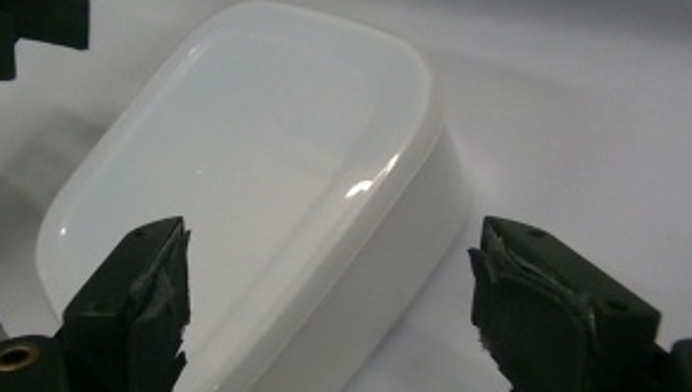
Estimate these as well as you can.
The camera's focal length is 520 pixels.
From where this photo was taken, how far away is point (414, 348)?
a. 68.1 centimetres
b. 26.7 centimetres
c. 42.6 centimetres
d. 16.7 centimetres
d.
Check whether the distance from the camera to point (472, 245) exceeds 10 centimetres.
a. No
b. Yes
b.
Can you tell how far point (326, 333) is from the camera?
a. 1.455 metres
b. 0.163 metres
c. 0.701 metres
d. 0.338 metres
b.
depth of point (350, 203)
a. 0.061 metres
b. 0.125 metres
b.
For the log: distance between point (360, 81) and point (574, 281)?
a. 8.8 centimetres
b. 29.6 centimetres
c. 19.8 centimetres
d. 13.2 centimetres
a.
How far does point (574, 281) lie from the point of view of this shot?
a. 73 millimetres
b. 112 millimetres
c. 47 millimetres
a.
